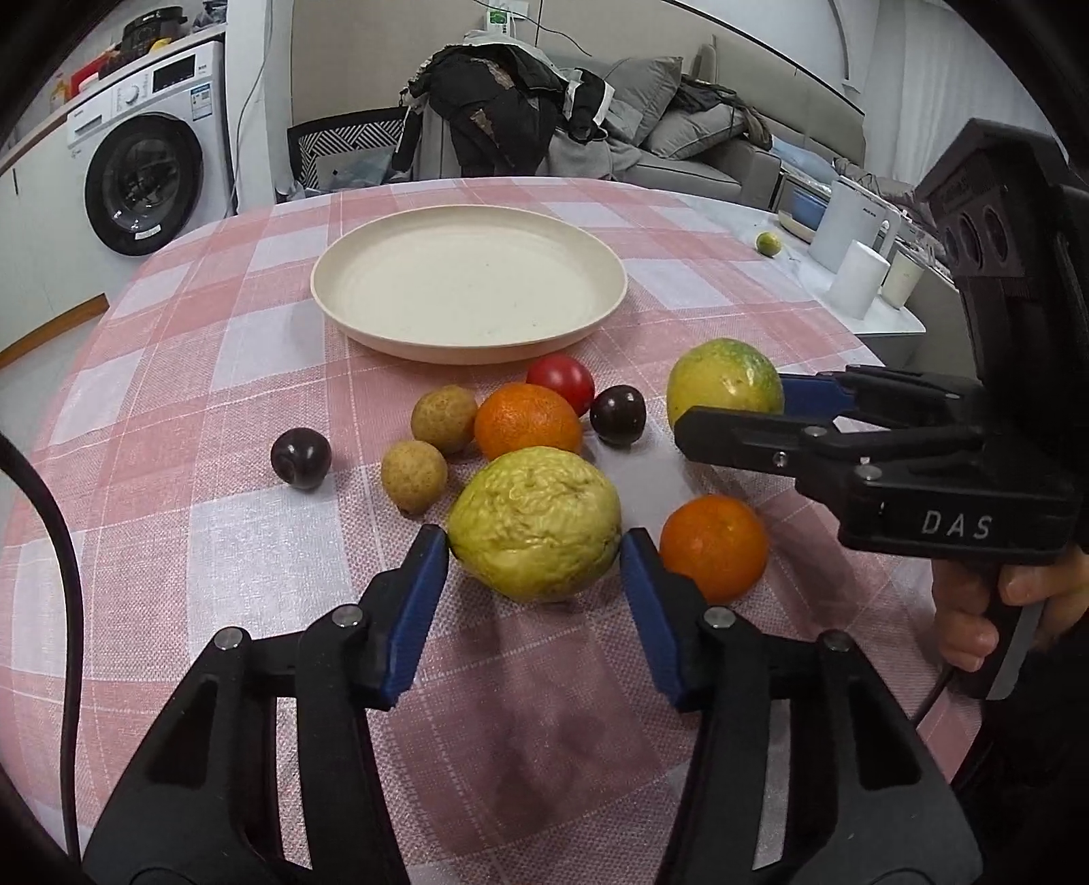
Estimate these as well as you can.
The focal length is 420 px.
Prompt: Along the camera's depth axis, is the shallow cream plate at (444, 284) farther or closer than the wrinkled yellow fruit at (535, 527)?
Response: farther

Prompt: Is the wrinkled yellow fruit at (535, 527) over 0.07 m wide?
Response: no

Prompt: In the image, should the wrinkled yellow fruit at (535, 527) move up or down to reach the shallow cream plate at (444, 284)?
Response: up

